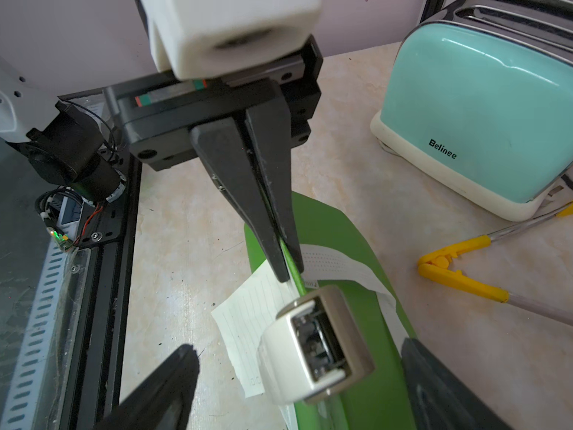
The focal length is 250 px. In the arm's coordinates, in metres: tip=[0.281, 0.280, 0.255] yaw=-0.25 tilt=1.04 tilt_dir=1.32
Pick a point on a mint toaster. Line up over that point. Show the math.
Mint toaster: at (514, 78)
Going straight down, the gripper lands at: (301, 358)
Offset right in the picture ≈ 0.236 m
Offset up in the picture ≈ 0.260 m
Picture right, in the arm's axes = (cos(yaw), sin(yaw)) = (cos(-0.25), sin(-0.25)) = (0.969, -0.247)
Picture up, in the arm's axes = (-sin(yaw), cos(yaw)) = (0.247, 0.969)
Move = offset right × picture right + offset up × picture up = 0.236 × (0.969, -0.247) + 0.260 × (0.247, 0.969) = (0.293, 0.194) m
Goal = tip + move = (0.281, 0.280) + (0.293, 0.194) = (0.574, 0.474) m
Distance to move = √(0.293² + 0.194²) = 0.351 m
Already lined up (within 0.02 m)? 0.351 ≥ 0.02, so no
